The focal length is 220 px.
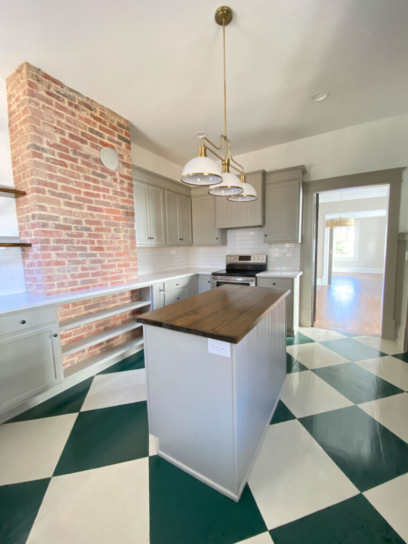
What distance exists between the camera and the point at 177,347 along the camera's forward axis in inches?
50.0

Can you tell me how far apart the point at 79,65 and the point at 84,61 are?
0.08m

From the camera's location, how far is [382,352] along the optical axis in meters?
2.71

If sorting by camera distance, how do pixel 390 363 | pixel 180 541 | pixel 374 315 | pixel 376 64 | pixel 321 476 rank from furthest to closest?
pixel 374 315 > pixel 390 363 > pixel 376 64 > pixel 321 476 > pixel 180 541

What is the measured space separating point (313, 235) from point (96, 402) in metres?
3.49

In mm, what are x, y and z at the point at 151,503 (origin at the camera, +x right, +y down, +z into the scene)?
(-279, 1224, 1176)

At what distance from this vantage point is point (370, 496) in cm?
118

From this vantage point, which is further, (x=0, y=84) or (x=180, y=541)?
(x=0, y=84)

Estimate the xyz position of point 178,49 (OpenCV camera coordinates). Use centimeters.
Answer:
(-21, -182, 182)

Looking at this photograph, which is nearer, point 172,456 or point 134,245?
point 172,456

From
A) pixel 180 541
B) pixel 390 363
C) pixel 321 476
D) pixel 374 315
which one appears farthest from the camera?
pixel 374 315

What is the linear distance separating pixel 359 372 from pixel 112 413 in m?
2.43

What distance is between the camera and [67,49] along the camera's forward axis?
5.97 ft

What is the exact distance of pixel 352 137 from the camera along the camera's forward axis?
3.11 m

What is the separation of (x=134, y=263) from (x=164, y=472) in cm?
222

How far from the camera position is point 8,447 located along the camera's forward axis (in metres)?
1.55

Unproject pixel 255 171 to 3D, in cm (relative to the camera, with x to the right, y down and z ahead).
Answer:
(78, -154, 341)

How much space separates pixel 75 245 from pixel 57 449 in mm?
1721

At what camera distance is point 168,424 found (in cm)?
138

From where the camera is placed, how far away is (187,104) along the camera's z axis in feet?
8.24

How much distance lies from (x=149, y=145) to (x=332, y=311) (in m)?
4.42

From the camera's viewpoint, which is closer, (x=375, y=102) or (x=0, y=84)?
(x=0, y=84)

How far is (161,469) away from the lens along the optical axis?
136 centimetres
